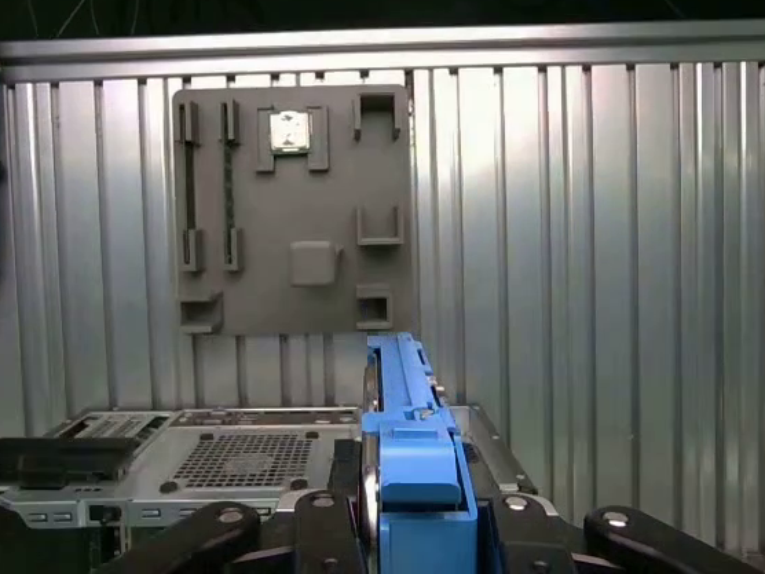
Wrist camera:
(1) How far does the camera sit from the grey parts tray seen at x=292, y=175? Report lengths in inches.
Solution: 18.8 inches, roughly.
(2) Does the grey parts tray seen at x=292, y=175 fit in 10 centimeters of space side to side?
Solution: no
